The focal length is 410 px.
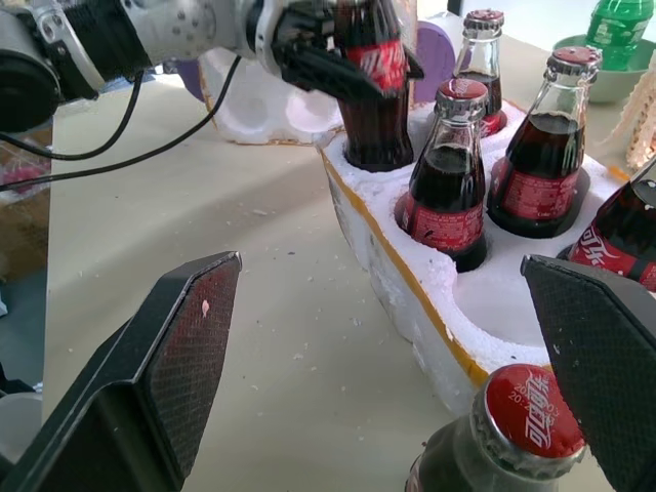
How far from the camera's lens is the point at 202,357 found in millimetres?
75

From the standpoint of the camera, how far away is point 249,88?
18.50 inches

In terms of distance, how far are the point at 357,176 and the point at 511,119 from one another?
155mm

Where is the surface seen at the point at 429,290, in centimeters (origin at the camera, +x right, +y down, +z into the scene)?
(5.9, 2.4, 22.1)

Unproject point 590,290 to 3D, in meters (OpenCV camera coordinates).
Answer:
(0.050, 0.008, 0.075)

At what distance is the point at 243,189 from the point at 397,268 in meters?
0.284

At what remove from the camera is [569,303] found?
0.083 metres

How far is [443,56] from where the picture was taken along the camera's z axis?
48.4 cm

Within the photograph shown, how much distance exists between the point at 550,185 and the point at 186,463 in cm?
27.0

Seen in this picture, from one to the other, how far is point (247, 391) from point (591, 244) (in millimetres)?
249

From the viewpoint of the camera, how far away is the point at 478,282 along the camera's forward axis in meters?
0.275

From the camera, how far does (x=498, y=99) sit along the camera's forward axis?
0.342 m

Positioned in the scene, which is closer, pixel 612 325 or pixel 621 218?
pixel 612 325

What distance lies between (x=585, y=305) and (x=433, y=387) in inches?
9.20

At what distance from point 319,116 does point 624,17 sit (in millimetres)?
436

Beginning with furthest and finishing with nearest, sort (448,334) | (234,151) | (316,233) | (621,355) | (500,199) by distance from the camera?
(234,151) → (316,233) → (500,199) → (448,334) → (621,355)

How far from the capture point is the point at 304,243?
40.5 cm

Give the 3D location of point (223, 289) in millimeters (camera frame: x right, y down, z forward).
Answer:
(-22, 10, 89)

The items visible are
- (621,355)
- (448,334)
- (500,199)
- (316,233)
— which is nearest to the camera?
(621,355)

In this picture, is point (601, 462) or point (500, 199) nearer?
point (601, 462)

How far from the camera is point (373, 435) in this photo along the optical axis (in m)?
0.272

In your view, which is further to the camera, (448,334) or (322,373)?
(322,373)

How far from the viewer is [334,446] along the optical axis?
26.9 cm
